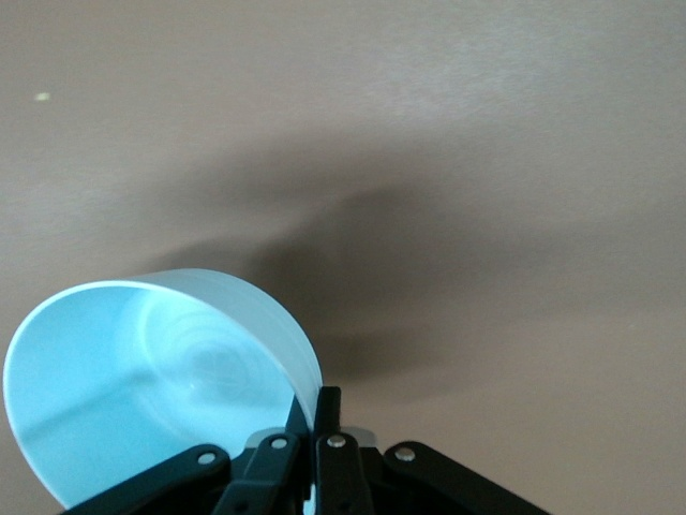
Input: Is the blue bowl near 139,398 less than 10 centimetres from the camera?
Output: no
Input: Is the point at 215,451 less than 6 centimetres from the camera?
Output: no
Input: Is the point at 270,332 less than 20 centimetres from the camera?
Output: yes
